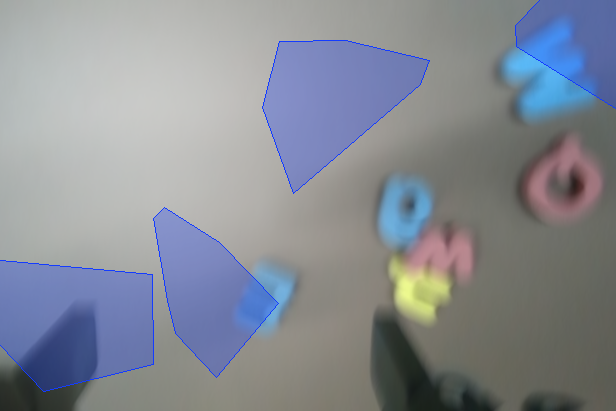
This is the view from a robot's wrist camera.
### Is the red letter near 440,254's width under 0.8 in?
No

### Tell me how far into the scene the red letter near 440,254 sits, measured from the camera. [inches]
9.1 in

